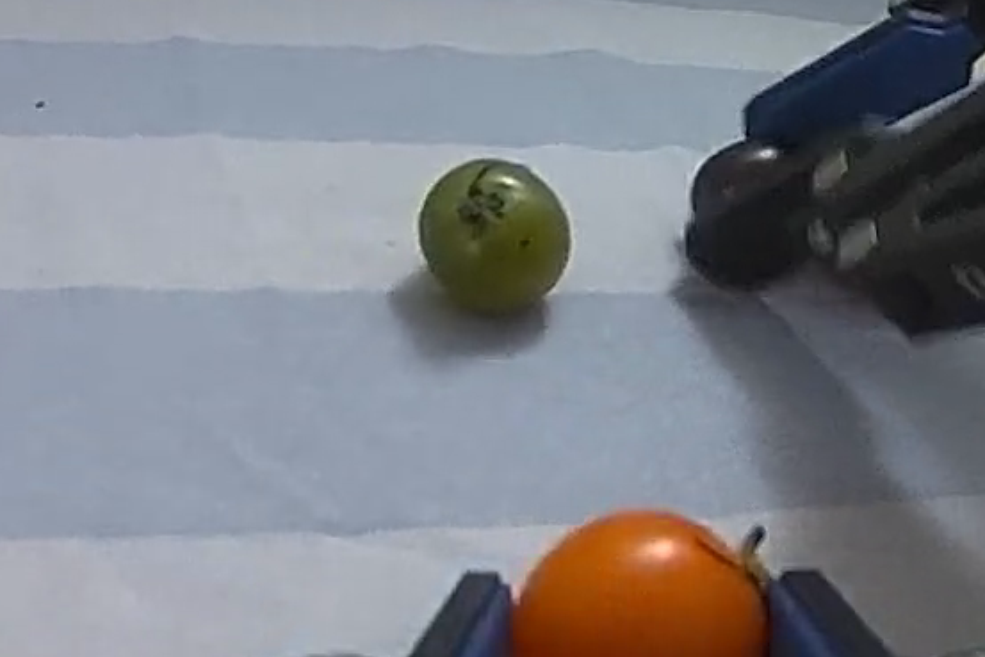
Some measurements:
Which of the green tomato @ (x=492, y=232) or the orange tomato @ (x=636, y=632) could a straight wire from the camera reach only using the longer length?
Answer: the green tomato
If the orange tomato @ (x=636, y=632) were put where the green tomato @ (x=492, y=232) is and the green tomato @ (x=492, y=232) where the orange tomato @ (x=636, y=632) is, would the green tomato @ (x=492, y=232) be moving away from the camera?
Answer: no
